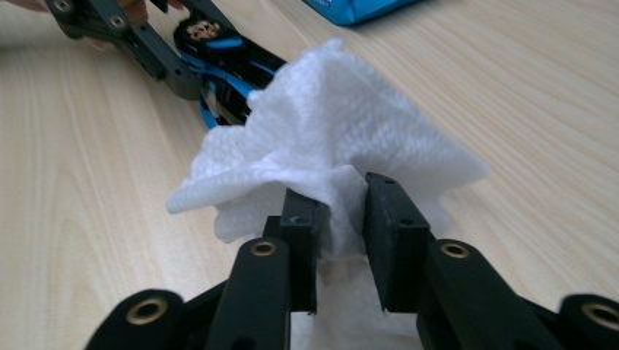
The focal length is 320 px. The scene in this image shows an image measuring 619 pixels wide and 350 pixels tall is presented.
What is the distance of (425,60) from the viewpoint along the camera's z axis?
9.42 inches

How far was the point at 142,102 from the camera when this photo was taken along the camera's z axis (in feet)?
0.745

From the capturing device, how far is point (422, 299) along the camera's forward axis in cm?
7.0

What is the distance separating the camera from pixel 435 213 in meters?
0.144

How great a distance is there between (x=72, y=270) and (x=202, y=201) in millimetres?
108

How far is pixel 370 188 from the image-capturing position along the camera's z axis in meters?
0.090

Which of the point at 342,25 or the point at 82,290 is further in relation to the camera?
the point at 342,25

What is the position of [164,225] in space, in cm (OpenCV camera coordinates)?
(-7.8, 2.7, 17.0)

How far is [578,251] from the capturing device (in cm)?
15.0

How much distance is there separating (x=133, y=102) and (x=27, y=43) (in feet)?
0.489

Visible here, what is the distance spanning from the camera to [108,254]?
0.529 feet

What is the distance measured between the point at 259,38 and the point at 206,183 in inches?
8.11

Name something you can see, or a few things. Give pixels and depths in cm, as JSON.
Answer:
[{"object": "bunched wipe", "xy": [329, 137], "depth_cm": 8.9}]

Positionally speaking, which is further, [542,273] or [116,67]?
[116,67]

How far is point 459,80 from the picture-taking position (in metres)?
0.225

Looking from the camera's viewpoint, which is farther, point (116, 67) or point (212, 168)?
point (116, 67)

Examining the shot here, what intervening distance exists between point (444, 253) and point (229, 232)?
0.226ft

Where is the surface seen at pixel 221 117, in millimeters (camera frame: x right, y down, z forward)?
(-51, -33, 183)
